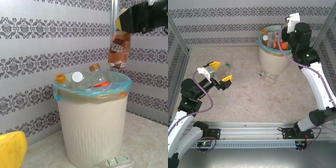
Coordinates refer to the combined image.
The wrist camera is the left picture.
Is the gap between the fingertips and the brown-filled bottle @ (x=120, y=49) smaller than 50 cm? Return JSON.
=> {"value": true}
